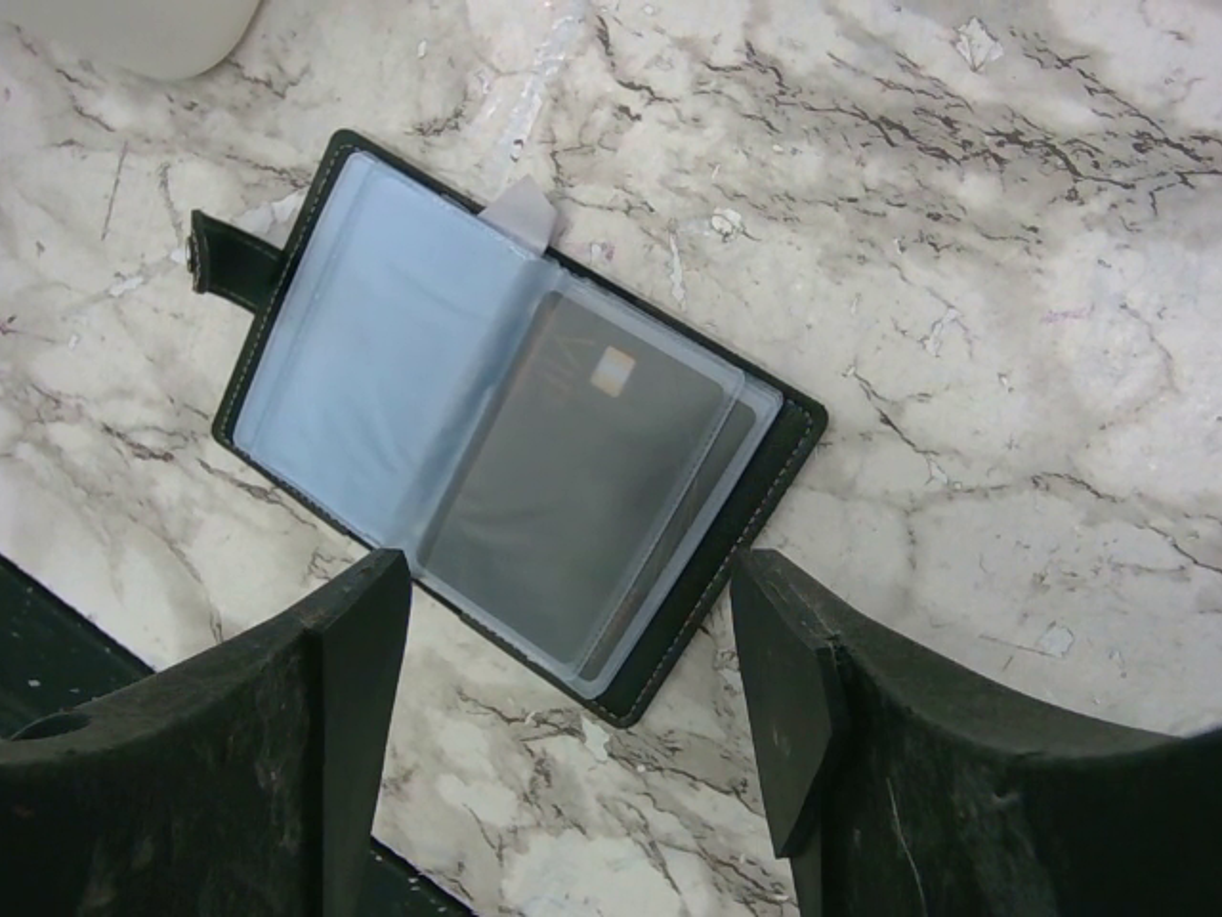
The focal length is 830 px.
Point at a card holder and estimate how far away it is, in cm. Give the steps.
Location: (499, 419)
Opposite edges: (367, 541), (554, 252)
Size in pixels = sqrt((554 - 367)^2 + (541 - 252)^2) = 344 px
Actual size ≈ 9.7 cm
Depth = focal length * actual size / size in pixels = 830 * 9.7 / 344 = 23.4 cm
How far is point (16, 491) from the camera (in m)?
0.290
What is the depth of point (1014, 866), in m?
0.056
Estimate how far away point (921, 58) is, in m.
0.192
